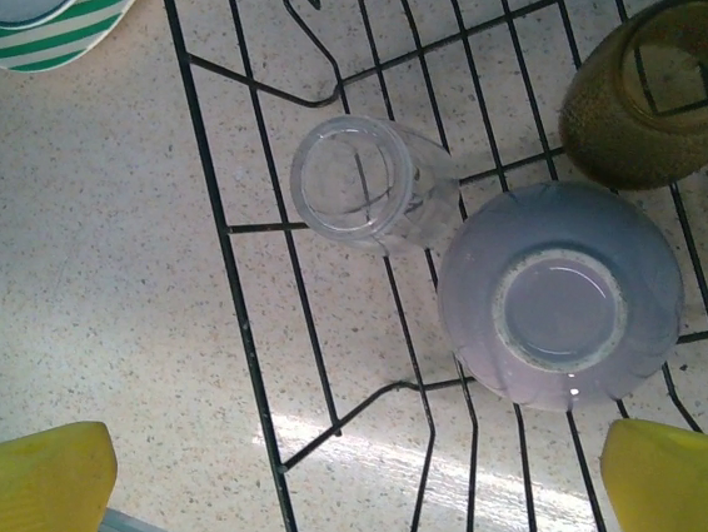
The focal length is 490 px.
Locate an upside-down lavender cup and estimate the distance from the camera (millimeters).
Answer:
(561, 292), 197 millimeters

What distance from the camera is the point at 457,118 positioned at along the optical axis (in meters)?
0.30

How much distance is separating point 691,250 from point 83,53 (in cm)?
42.3

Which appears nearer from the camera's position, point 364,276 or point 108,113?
point 364,276

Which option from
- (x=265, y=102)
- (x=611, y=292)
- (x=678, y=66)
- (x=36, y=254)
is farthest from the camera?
(x=36, y=254)

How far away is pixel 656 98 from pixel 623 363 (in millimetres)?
146

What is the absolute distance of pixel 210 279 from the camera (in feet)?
1.18

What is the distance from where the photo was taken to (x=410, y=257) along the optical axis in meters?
0.31

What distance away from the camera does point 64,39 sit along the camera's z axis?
0.37m

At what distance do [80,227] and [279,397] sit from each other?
22.1 cm

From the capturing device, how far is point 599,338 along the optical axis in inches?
7.59

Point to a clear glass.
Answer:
(367, 185)

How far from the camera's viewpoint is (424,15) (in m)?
0.30

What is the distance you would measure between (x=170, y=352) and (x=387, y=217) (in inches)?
9.53

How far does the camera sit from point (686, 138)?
173 millimetres

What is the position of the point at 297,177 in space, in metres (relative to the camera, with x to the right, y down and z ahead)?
(-0.025, -0.040, 0.220)

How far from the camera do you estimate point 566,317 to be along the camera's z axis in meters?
0.20

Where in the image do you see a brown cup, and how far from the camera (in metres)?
(661, 84), 0.246 metres

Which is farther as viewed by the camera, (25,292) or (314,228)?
(25,292)

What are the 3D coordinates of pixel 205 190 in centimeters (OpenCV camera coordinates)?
(-10.9, -5.5, 35.9)
